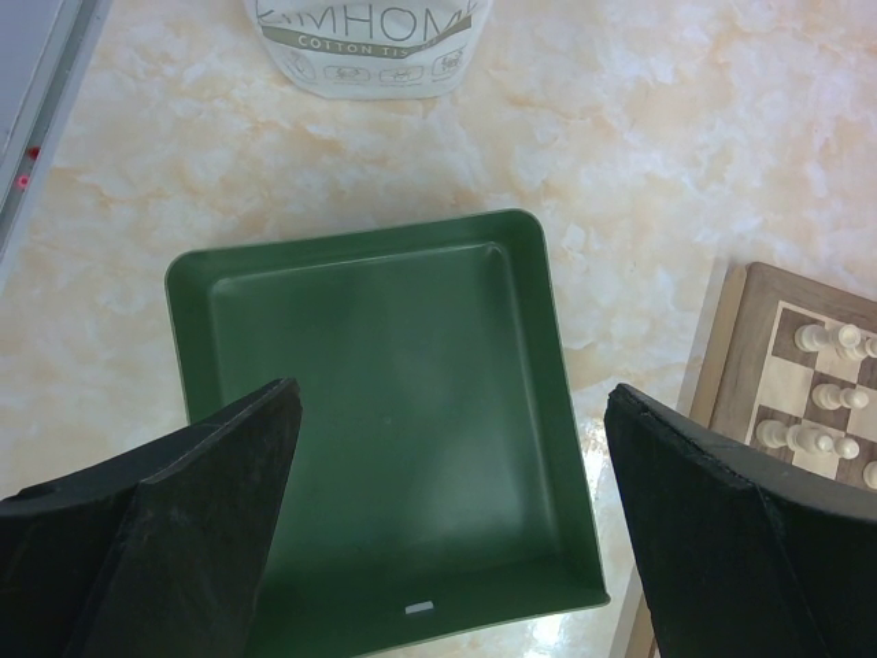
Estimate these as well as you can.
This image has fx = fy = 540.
Looking at this photo, which direction (right or left) should the gripper shift to line up with the white pack?
A) left B) right
A)

If the green tray at (436, 499) were slid to the white pack, which way would it move in the image, down or up?
A) up B) down
A)

Determine whether a 20 inches forward translation of the gripper leaves the fingertips short of the point level with the white pack.
A) No B) Yes
A)

Would the fingertips stop short of the green tray at (436, 499) with the gripper advancing 0.7 inches?
A) No B) Yes
B)

